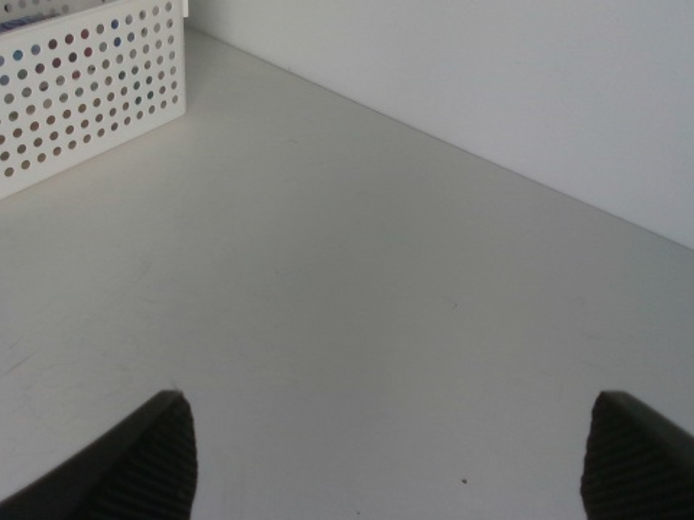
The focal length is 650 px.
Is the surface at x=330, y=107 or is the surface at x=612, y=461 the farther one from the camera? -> The surface at x=330, y=107.
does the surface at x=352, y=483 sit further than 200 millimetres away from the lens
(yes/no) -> Yes.
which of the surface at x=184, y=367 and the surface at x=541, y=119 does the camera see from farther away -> The surface at x=541, y=119.
